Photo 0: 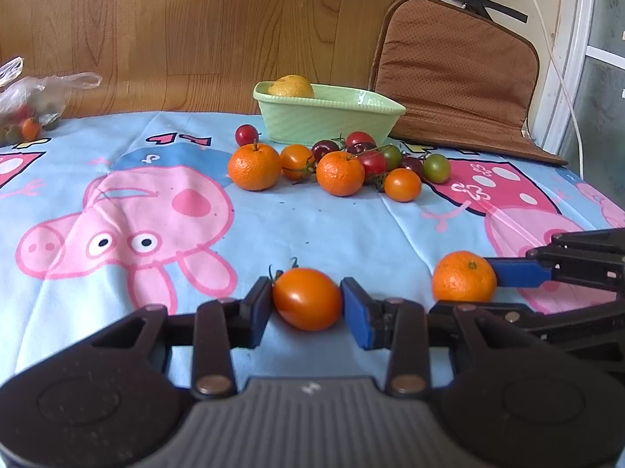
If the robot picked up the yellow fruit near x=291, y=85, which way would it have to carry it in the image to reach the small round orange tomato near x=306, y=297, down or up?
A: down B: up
A
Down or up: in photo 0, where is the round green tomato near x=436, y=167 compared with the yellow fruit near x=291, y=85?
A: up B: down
B
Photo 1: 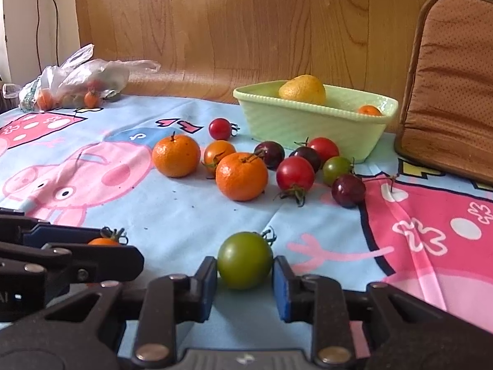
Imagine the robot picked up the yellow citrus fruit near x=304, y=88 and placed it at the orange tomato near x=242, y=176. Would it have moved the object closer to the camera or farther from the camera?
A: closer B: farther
A
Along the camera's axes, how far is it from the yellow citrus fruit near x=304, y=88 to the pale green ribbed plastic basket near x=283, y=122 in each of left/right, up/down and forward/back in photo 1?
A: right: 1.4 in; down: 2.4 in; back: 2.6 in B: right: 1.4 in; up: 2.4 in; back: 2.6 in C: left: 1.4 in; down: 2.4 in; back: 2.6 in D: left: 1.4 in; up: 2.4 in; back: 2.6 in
C
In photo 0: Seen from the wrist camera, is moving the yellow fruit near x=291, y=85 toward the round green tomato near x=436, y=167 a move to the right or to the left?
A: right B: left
A
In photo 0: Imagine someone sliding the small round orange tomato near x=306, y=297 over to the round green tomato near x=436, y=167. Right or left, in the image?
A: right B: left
A
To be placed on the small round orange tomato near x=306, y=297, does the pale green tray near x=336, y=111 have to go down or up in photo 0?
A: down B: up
A
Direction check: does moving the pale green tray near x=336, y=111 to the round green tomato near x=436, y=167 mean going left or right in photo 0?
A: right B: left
A
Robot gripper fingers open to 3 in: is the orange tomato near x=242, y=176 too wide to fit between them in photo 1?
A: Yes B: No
B
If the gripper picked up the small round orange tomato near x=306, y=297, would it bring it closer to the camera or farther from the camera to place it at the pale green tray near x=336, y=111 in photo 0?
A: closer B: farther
B
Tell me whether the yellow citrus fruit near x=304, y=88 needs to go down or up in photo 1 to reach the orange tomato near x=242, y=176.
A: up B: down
B
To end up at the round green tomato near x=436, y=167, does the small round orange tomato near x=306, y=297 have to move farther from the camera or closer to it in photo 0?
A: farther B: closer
A
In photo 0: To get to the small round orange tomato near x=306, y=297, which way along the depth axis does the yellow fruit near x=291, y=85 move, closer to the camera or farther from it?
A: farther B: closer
B
